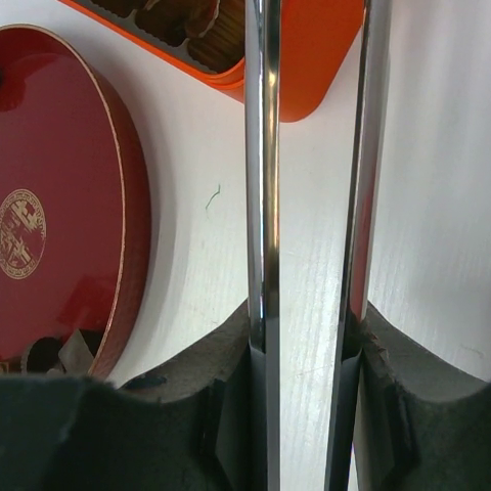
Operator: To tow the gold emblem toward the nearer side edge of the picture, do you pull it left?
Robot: Yes
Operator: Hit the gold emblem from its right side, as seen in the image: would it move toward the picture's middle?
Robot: No
